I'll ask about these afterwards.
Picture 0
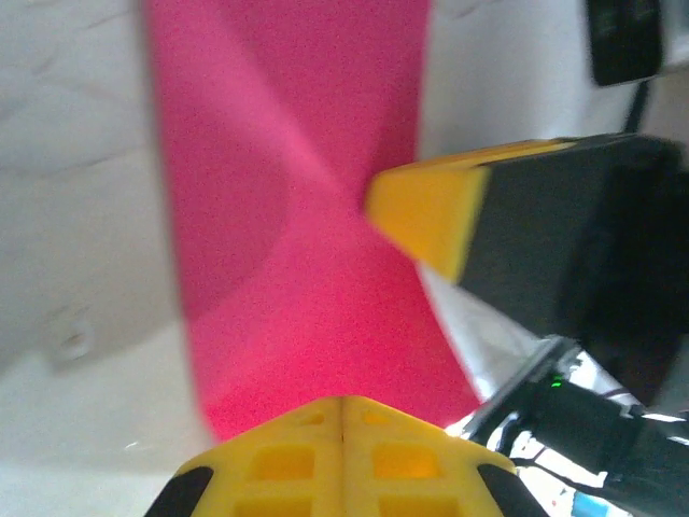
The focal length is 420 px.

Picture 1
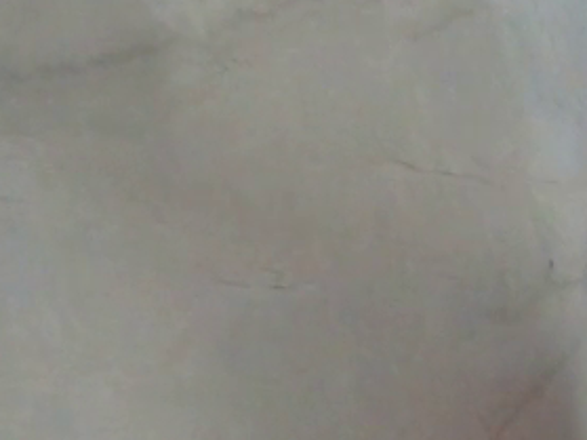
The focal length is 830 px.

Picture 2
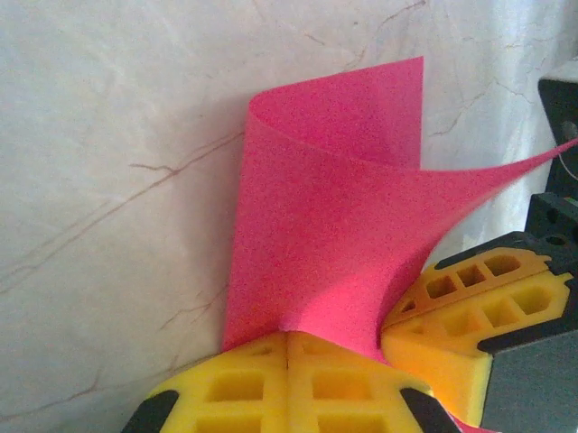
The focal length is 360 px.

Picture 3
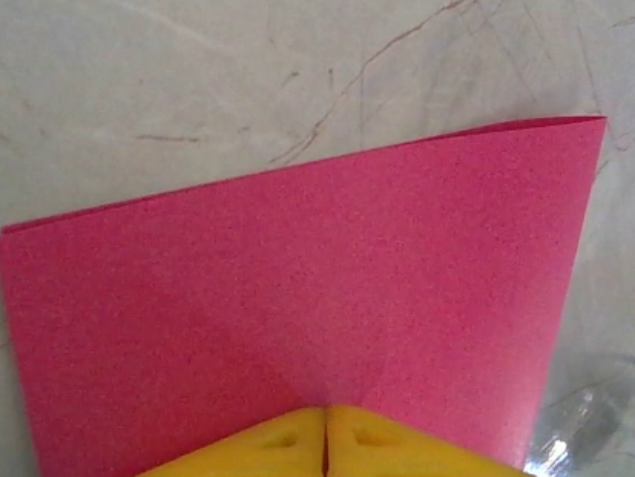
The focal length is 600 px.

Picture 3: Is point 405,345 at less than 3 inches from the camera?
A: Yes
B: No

B

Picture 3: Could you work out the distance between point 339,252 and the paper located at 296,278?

0.3 inches

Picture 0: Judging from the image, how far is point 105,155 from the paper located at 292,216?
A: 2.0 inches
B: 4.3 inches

A

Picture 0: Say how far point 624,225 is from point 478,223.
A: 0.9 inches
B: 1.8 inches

B

